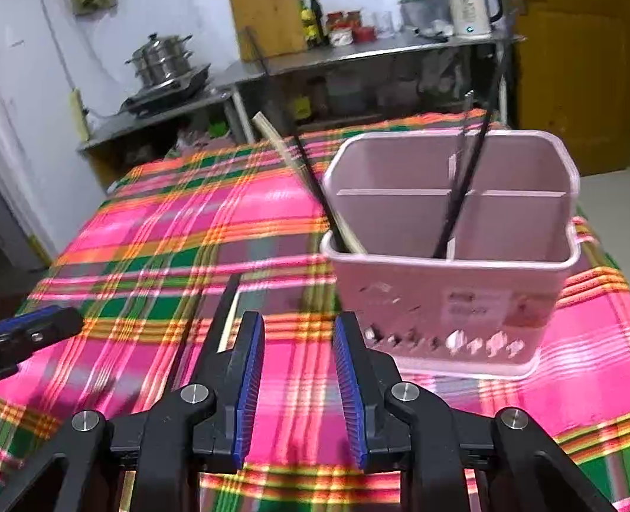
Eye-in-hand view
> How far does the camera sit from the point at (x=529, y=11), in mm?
986 mm
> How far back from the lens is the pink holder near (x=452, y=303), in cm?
19.7 cm
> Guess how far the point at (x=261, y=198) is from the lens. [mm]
477 mm
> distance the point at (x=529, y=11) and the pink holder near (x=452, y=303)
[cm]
145.7 cm
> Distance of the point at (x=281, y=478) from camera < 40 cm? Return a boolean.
true
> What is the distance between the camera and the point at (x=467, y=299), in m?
0.191 m
